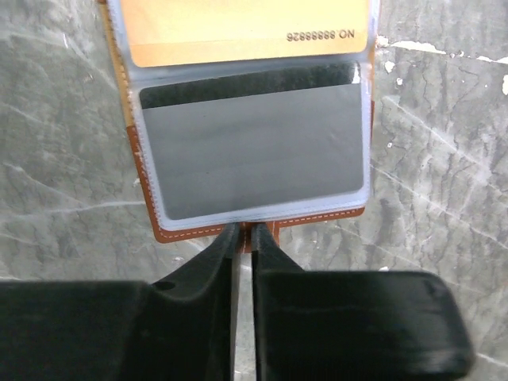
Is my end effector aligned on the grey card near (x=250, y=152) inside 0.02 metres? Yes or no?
no
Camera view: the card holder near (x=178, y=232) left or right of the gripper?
Looks like left.
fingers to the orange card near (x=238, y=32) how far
Approximately 0.083 metres.
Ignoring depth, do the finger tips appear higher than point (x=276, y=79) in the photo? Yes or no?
No.
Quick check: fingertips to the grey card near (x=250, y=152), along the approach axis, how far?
The grey card near (x=250, y=152) is 0.008 metres ahead.
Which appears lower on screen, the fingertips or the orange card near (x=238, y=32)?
The fingertips are lower in the frame.
